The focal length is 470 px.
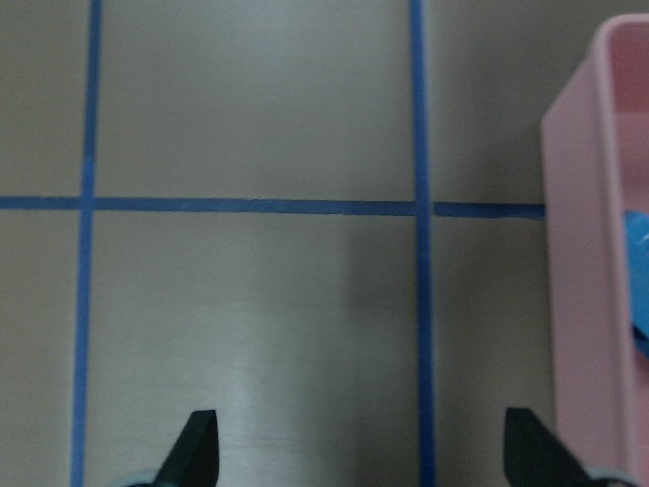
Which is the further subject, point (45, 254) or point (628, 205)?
point (45, 254)

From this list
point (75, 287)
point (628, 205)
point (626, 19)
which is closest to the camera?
point (626, 19)

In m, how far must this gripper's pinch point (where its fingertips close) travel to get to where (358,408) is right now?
0.17

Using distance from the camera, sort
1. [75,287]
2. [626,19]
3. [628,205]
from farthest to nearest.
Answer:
[75,287], [628,205], [626,19]

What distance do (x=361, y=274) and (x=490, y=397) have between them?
11.7 cm

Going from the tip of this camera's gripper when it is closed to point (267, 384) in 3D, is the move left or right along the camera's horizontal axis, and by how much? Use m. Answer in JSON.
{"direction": "left", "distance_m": 0.054}

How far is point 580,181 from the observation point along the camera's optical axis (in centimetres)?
25.5

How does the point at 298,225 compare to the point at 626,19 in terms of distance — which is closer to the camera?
the point at 626,19

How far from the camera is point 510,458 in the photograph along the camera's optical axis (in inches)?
5.59

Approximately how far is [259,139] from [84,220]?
140mm

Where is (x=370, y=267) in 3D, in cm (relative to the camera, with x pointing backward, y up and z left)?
(-32.4, -1.5, -3.0)

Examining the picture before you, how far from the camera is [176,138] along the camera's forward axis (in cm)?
34.0

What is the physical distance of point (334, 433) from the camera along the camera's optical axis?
1.041 ft

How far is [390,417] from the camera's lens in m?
0.32

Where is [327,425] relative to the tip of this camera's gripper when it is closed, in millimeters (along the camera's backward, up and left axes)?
(-158, -64, 13)

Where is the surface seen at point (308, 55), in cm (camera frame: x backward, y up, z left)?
(-33.9, 13.7, 1.3)

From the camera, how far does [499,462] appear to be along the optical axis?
30.8 centimetres

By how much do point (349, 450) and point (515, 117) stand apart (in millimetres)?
255

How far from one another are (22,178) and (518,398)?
384mm

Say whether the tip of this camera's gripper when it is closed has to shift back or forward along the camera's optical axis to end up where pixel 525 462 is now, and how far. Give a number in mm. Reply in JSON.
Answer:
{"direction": "back", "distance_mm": 30}

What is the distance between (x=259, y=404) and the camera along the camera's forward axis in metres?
0.32

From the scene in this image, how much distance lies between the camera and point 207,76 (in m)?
0.34

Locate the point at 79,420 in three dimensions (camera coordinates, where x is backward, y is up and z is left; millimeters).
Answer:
(-330, -123, 174)

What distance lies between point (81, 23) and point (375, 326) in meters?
0.31

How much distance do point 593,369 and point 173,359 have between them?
10.29 inches

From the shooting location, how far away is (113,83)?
34.7 cm

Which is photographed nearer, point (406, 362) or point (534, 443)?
point (534, 443)
